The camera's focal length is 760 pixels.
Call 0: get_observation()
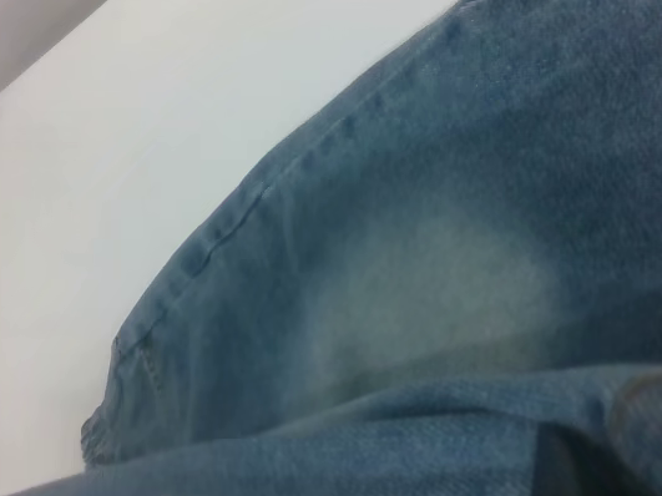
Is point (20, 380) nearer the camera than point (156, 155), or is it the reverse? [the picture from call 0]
Point (156, 155)
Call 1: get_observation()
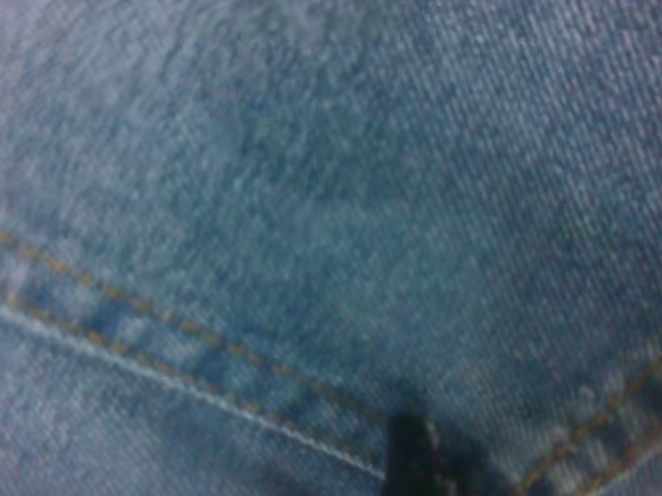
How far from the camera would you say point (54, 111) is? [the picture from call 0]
58.7 cm
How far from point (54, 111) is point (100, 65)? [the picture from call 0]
8.4 cm
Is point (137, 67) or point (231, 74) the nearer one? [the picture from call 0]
Point (231, 74)
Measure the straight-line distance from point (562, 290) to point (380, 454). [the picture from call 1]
3.9 cm
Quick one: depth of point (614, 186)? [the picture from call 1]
11.2 cm
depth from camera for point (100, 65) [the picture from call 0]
52.6 cm
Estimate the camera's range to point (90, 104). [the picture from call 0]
53.9 cm
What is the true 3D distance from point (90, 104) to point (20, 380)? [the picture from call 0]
27.9 cm
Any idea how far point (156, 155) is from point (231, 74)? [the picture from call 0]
8.9 cm
